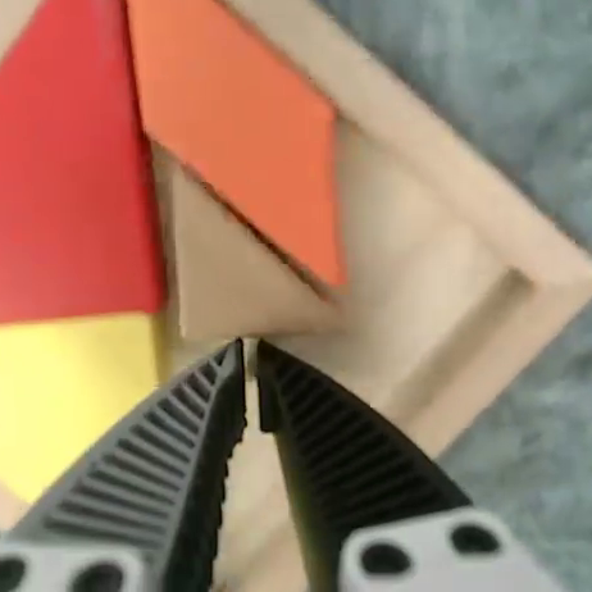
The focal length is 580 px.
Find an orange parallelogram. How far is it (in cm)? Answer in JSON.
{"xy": [237, 117], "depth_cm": 10.5}
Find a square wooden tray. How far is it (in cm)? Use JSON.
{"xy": [515, 312], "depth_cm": 11.2}
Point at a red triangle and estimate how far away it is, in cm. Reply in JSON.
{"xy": [40, 195], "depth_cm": 10.9}
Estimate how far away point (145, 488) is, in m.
0.085
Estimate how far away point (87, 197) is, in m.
0.109
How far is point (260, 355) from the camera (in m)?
0.115
